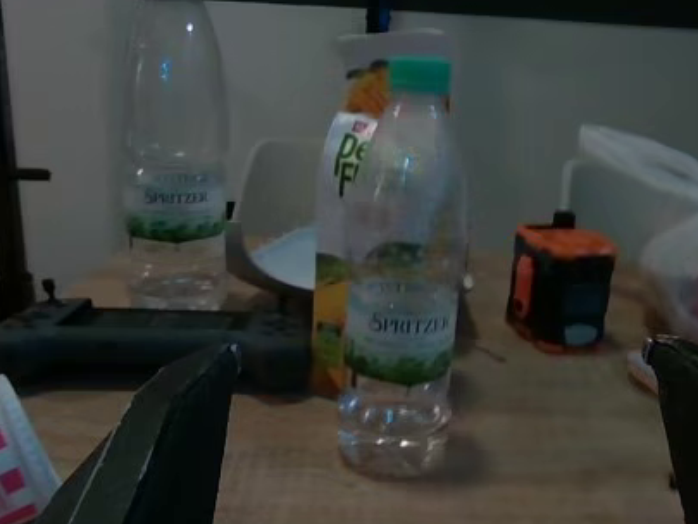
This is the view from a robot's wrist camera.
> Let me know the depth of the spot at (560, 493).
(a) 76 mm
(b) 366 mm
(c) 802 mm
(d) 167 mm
b
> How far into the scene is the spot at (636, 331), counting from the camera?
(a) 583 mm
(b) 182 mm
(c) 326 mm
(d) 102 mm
a
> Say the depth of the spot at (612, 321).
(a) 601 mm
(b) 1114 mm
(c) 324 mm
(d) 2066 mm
a
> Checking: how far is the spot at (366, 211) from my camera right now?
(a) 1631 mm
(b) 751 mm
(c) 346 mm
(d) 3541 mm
c
